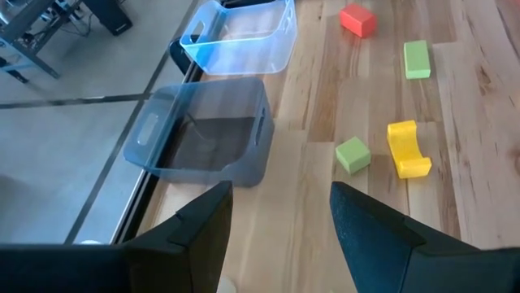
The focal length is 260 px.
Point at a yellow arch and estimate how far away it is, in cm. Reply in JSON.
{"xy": [412, 163], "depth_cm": 28.9}
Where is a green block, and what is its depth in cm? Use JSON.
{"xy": [418, 67], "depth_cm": 36.9}
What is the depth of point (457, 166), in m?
0.298
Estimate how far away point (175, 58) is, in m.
0.617
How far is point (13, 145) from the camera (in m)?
2.652
